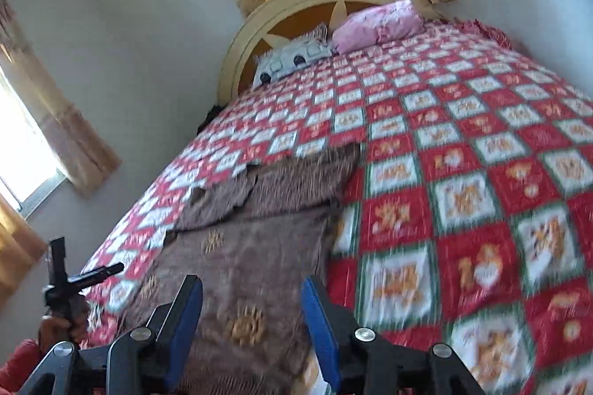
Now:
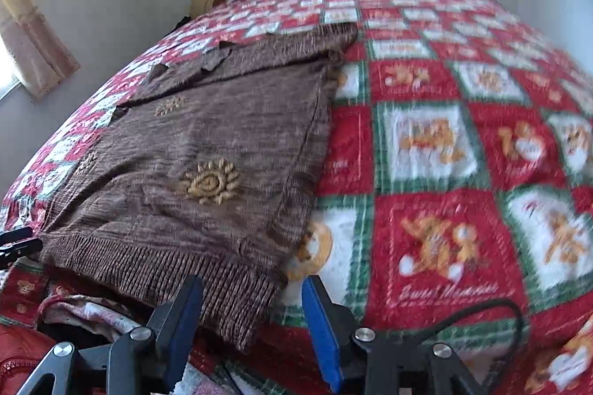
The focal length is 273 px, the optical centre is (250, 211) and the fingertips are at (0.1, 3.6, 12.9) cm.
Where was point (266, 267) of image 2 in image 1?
[277, 389]
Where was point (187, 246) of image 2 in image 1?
[233, 372]
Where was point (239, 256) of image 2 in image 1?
[263, 382]
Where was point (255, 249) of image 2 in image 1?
[272, 379]
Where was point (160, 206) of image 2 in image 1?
[214, 342]
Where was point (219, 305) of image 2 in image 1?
out of view
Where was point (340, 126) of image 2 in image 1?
[333, 280]
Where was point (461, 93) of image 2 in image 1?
[434, 230]
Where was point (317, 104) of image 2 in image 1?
[318, 262]
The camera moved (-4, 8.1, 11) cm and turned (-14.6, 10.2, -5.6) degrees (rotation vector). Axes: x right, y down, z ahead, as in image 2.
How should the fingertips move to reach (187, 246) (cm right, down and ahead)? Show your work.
In image 1: (233, 372)
Lens distortion: too large to triangulate
Depth: about 19.5 cm
Right of the camera = (x - centre x) * depth / focal length = (187 - 250) * 19.5 / 273 = -4.5 cm
Down from the camera = (y - centre y) * depth / focal length = (246 - 211) * 19.5 / 273 = 2.5 cm
Offset = (right, down, depth) - fingertips = (-4.5, 2.5, 19.5) - (0.1, 3.6, 12.9) = (-4.6, -1.1, 6.6) cm
Is that point where the fingertips would close? no
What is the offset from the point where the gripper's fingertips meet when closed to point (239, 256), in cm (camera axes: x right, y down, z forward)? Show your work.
In image 1: (263, 382)
Lens distortion: too large to triangulate
Depth: about 16.6 cm
Right of the camera = (x - centre x) * depth / focal length = (239 - 250) * 16.6 / 273 = -0.7 cm
Down from the camera = (y - centre y) * depth / focal length = (256 - 211) * 16.6 / 273 = 2.7 cm
Offset = (right, down, depth) - fingertips = (-0.7, 2.7, 16.6) - (0.1, 3.6, 12.9) = (-0.8, -0.9, 3.7) cm
Is that point where the fingertips would close? no
